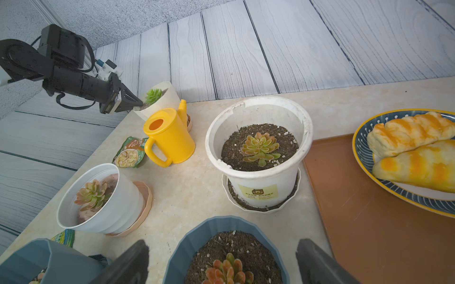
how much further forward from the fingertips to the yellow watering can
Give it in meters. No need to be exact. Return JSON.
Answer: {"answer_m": 0.30}
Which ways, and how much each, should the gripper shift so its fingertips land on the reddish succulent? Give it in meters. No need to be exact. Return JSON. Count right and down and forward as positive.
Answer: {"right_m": 0.00, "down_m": 0.10, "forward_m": 0.04}
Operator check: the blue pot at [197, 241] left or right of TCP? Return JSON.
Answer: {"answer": "left"}
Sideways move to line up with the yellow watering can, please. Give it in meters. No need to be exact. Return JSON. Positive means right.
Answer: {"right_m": -0.14}
